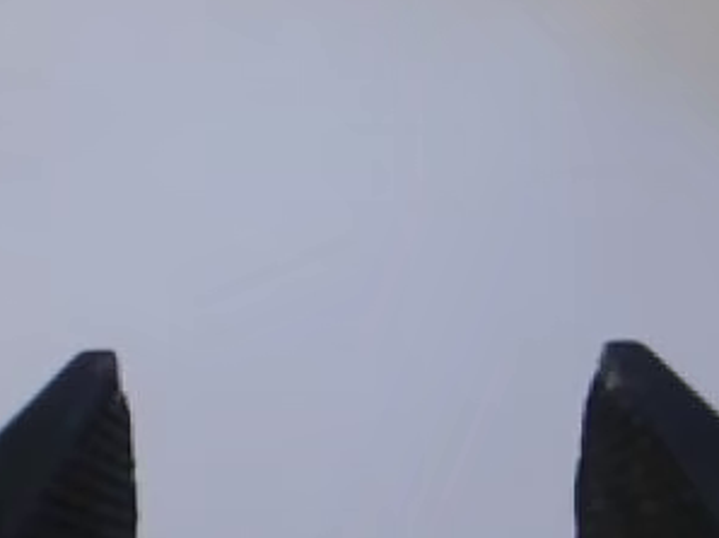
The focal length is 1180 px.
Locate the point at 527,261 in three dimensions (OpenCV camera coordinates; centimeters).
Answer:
(5.8, -0.3, 41.0)

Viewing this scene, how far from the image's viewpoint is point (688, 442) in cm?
9.7

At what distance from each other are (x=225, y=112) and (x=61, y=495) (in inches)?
13.91

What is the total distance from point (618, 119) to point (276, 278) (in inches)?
5.86

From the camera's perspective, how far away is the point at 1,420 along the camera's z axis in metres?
0.37

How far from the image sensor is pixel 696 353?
39.6 cm

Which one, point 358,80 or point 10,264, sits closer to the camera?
point 10,264

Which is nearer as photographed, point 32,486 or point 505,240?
point 32,486

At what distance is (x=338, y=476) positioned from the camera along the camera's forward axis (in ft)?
1.20

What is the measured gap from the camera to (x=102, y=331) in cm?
38.5

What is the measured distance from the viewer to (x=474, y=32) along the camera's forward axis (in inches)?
18.47

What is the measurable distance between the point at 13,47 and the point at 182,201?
0.10m

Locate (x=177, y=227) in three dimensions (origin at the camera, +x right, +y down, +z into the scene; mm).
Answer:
(-63, -14, 408)

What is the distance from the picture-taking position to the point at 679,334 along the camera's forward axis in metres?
0.40

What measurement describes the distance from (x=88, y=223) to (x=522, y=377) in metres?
0.15

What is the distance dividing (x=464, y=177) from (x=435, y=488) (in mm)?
118

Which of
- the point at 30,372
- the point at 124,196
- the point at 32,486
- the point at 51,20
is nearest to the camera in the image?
the point at 32,486

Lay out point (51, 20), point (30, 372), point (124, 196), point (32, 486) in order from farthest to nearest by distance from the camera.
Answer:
point (51, 20) → point (124, 196) → point (30, 372) → point (32, 486)

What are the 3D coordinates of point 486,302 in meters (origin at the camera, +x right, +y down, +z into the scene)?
(0.043, 0.011, 0.401)

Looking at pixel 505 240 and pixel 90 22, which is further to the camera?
pixel 90 22

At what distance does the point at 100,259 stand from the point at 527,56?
0.607 feet

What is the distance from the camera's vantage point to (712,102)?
45.7 cm

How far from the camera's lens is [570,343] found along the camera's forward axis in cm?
39.5
